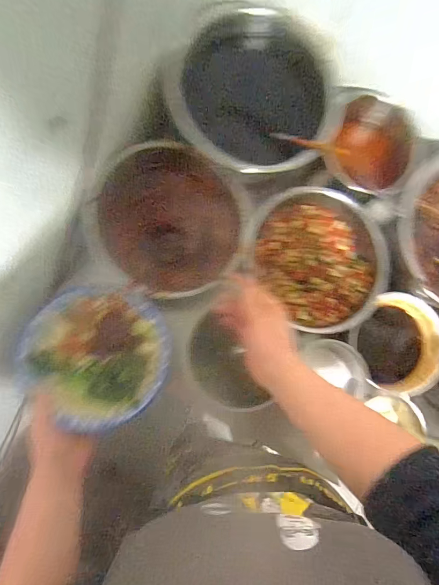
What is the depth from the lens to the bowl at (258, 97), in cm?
53.9
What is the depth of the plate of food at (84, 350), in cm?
48.7
